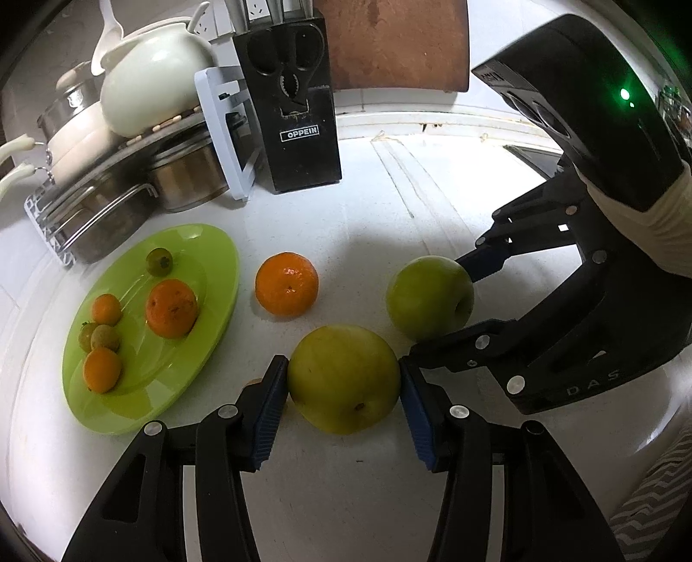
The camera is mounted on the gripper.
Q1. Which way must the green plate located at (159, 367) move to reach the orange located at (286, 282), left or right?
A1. right

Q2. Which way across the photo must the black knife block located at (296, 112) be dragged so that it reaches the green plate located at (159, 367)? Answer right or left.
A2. left

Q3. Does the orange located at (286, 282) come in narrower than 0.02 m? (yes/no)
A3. no

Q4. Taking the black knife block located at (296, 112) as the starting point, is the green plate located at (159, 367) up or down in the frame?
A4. down

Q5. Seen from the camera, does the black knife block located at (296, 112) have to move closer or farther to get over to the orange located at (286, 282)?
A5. closer

